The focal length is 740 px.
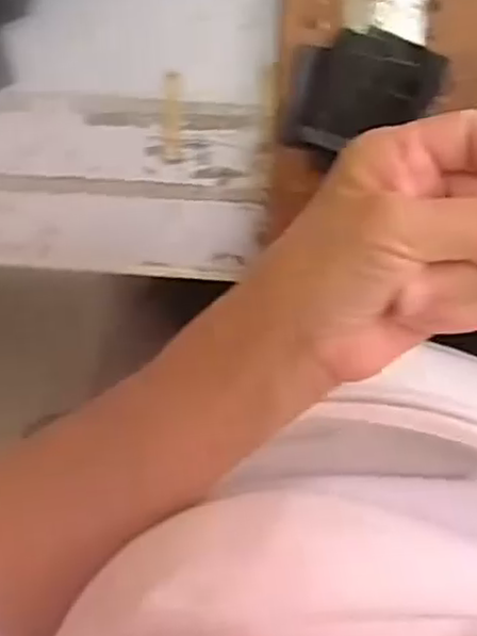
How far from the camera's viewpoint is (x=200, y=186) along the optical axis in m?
0.409

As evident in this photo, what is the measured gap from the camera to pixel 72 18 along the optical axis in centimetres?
38.3

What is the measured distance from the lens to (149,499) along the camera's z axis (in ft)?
0.929

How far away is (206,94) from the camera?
1.307 feet

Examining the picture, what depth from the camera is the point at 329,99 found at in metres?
0.371

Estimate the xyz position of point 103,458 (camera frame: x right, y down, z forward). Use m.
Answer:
(-0.051, 0.050, 0.284)

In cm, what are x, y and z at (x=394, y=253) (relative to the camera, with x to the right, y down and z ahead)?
(4.8, -2.2, 23.6)

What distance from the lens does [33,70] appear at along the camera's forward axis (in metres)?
0.388

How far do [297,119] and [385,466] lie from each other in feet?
0.582

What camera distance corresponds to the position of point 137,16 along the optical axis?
0.389 metres

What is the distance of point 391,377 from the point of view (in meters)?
0.380

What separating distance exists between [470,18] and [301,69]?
9.2cm

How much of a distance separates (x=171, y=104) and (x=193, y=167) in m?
0.037

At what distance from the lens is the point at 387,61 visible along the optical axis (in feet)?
1.209

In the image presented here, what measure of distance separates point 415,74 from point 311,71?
0.173 feet

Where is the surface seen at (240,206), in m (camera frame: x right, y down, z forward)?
(0.001, -0.064, 0.409)

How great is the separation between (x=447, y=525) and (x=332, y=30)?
0.240 meters
